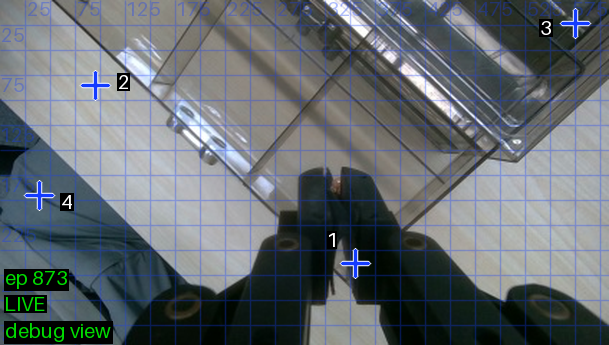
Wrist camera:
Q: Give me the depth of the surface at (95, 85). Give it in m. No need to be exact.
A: 0.26
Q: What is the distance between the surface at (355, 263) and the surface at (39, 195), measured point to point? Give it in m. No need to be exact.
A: 0.39
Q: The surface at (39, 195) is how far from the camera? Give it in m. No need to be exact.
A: 0.33
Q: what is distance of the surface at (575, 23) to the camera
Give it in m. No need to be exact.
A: 0.20
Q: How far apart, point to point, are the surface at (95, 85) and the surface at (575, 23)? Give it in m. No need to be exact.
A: 0.36
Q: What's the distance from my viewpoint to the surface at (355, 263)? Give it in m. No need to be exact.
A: 0.08
